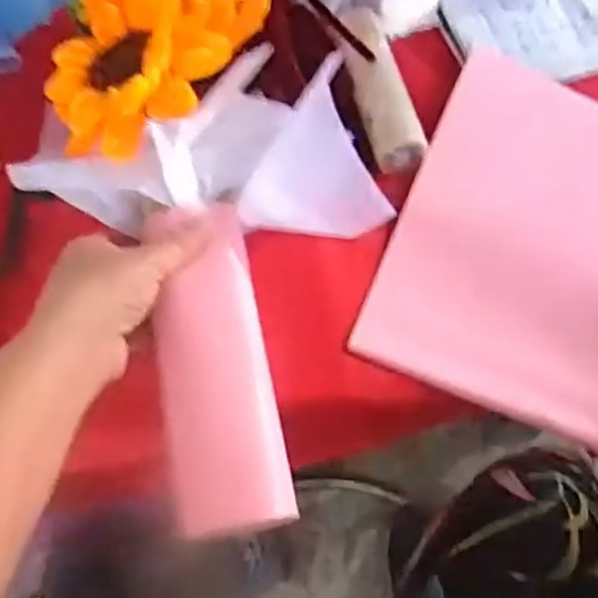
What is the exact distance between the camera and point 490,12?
0.575m

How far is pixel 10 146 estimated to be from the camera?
0.570m

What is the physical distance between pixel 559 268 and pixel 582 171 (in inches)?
2.96

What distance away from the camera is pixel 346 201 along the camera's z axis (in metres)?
0.428

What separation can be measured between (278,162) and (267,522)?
207 mm

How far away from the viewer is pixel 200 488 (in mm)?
379

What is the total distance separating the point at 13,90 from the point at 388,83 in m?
0.273

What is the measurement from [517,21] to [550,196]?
0.141m

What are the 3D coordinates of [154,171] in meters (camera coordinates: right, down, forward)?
(-0.081, -0.070, 0.427)

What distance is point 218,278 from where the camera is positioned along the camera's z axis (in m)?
0.423

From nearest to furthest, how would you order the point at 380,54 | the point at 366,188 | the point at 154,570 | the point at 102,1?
1. the point at 366,188
2. the point at 102,1
3. the point at 380,54
4. the point at 154,570

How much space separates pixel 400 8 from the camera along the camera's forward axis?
57.7 cm

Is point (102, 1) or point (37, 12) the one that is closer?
point (102, 1)

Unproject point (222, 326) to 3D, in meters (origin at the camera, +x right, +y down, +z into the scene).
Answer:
(-0.042, 0.016, 0.413)

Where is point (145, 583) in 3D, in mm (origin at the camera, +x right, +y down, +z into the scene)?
(-189, 350, 885)

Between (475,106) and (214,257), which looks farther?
(475,106)

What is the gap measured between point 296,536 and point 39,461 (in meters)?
0.652

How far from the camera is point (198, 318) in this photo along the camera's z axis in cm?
41.0

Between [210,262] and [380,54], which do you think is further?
[380,54]

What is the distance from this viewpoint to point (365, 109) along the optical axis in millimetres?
534

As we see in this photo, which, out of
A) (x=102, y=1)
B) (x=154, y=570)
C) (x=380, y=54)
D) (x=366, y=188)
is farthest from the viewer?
(x=154, y=570)

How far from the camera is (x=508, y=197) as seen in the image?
538 millimetres

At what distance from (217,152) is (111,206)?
0.075 metres
